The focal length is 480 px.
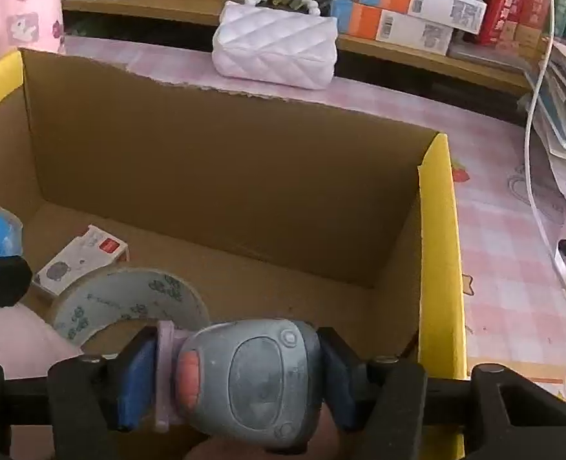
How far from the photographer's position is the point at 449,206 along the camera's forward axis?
180 mm

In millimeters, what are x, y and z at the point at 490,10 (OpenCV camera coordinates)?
(261, -266, 510)

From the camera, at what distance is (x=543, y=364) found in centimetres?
27.3

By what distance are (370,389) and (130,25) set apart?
57.3 centimetres

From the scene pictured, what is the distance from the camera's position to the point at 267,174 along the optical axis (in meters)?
0.252

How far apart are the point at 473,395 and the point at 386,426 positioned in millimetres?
22

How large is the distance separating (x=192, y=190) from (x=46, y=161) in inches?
4.01

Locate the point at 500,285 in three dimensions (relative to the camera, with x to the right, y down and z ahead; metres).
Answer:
(0.157, 0.040, 0.321)

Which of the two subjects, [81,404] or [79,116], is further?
[79,116]

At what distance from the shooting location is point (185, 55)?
50.6 centimetres

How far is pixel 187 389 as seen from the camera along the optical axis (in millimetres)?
112

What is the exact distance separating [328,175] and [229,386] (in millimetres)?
154

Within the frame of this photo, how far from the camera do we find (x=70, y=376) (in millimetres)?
83

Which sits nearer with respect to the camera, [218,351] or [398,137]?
[218,351]

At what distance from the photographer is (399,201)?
24.6 cm

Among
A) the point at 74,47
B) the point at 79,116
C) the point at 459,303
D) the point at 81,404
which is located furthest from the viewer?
the point at 74,47

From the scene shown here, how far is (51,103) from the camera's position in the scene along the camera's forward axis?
248 millimetres

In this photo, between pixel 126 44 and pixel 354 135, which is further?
pixel 126 44

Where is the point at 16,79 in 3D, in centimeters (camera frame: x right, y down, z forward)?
(-14.8, -8.5, 23.3)

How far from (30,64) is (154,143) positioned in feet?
0.286

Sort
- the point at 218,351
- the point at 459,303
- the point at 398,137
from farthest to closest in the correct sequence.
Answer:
the point at 398,137 → the point at 459,303 → the point at 218,351

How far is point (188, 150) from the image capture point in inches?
9.92

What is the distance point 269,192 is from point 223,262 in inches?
2.47
